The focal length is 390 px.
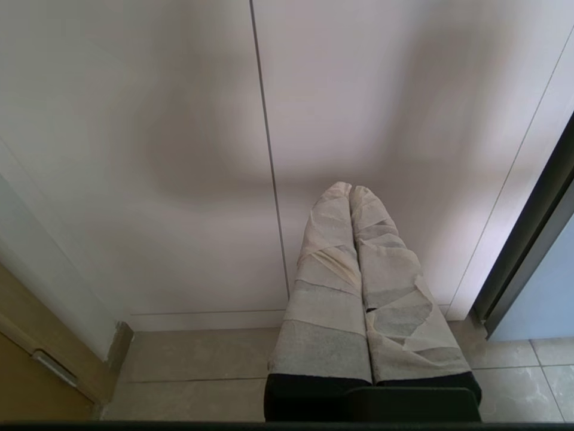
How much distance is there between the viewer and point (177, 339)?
121.2 cm

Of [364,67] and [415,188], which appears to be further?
[415,188]

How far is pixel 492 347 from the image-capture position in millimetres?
1094

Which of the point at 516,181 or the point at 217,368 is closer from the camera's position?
the point at 516,181

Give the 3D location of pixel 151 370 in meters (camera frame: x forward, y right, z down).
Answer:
(1.159, -0.395, 0.454)

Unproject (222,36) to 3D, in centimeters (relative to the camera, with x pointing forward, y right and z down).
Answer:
(55.6, -9.1, -25.3)

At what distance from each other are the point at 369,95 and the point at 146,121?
1.211ft

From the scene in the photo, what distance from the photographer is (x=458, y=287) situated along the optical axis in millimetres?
1041

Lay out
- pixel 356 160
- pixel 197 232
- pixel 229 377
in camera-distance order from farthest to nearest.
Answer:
pixel 229 377, pixel 197 232, pixel 356 160

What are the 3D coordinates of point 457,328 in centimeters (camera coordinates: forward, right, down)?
(114.3, 51.7, 34.3)

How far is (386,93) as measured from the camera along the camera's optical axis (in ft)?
2.03

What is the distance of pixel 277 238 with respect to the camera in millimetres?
891

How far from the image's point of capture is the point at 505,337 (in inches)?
42.58

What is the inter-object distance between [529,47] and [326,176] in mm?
387

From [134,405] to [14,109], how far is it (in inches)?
32.79

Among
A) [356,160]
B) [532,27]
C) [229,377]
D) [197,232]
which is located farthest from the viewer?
[229,377]

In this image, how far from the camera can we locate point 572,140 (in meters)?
0.68

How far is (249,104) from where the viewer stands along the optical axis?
636mm

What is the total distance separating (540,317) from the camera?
0.99 m

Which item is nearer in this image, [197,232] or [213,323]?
[197,232]

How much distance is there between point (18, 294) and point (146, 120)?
0.42 metres

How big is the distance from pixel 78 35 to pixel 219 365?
91.0 centimetres

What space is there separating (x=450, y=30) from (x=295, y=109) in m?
0.26
